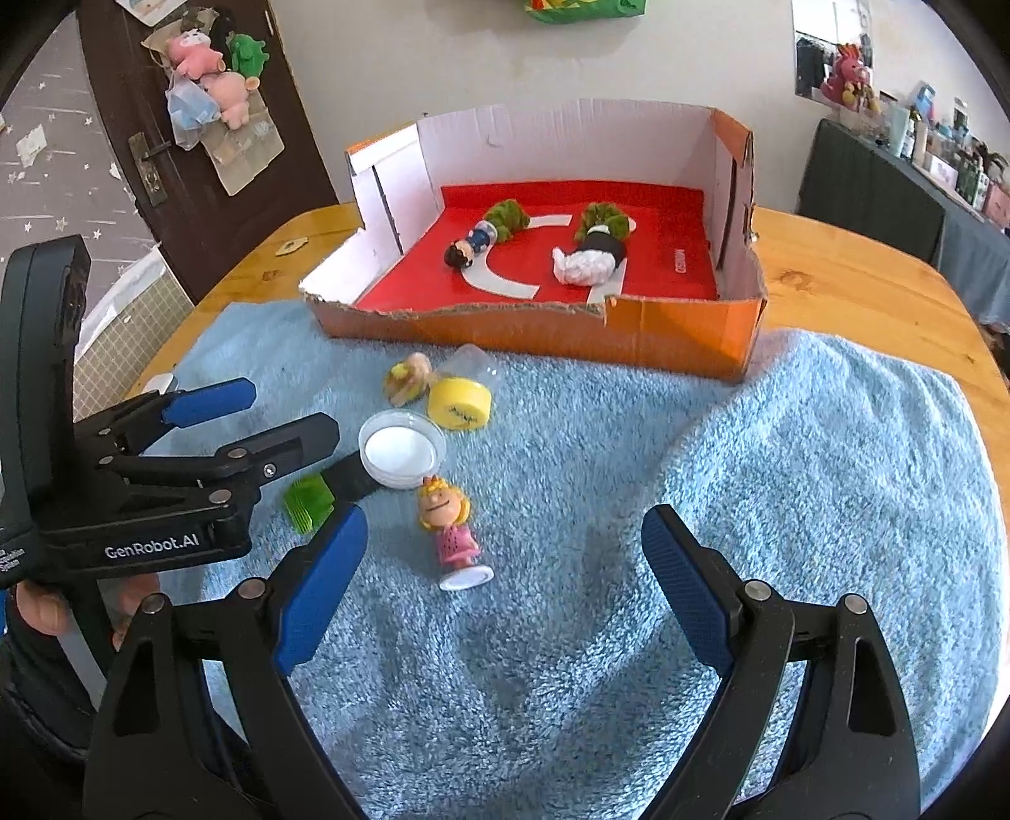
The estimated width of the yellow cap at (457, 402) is 2.8 cm.
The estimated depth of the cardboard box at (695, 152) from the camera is 24.3 cm.
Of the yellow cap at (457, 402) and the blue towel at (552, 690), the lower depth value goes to the blue towel.
